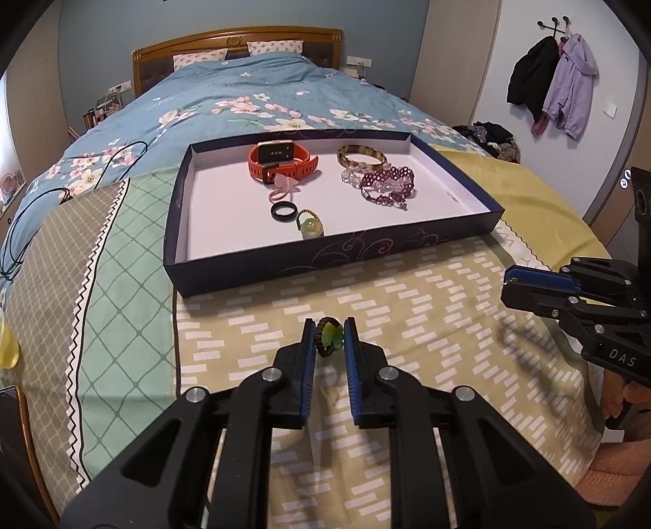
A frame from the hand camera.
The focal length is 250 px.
Which is at a greater distance from the camera, point (x=424, y=375) or point (x=220, y=248)?
=> Point (x=220, y=248).
Tell me which of point (x=382, y=93) and point (x=306, y=281) is more distant from the lens.
=> Point (x=382, y=93).
Need depth of point (x=341, y=450) from the camera. Round it.
=> About 4 inches.
I wonder if point (x=531, y=265) is further away from the camera than point (x=213, y=256).
=> Yes.
